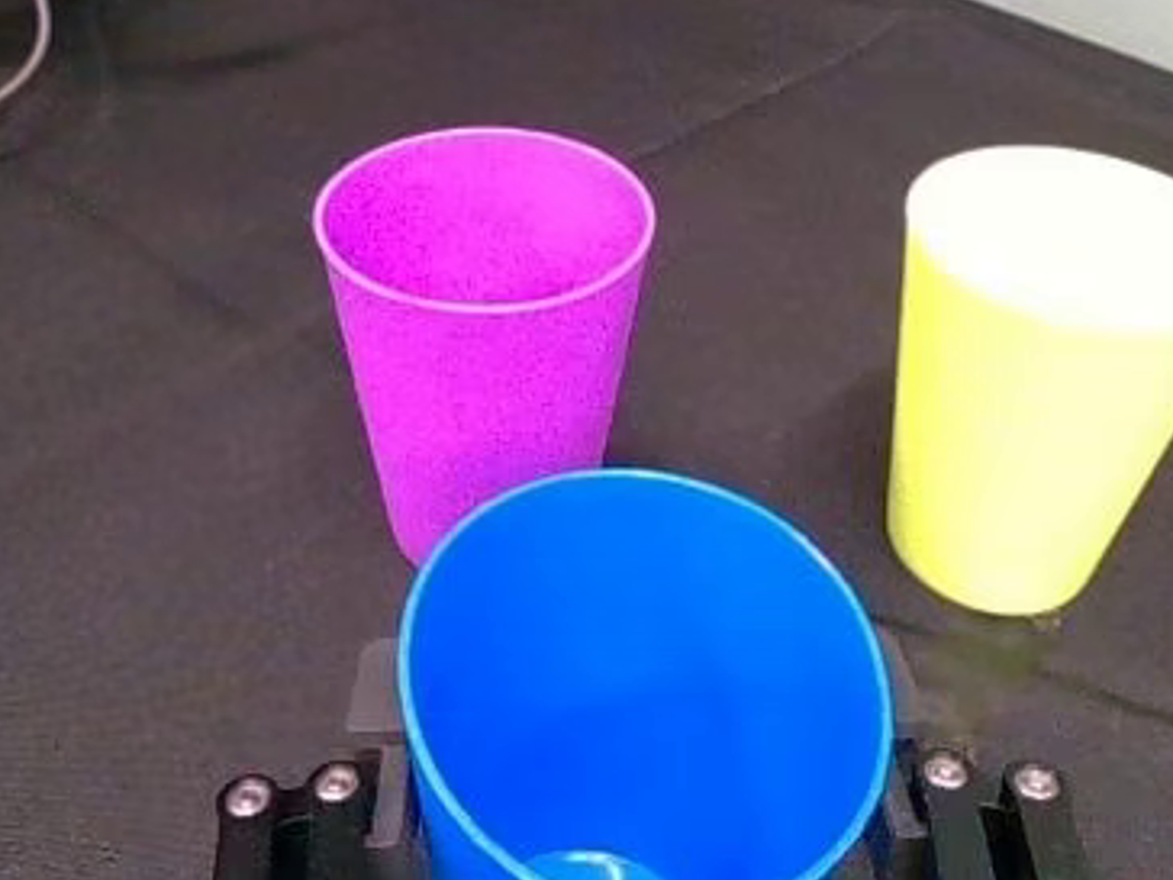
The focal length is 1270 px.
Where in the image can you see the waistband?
not in frame
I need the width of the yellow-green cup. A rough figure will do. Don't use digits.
six centimetres
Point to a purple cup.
(481, 320)
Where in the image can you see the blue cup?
(633, 659)
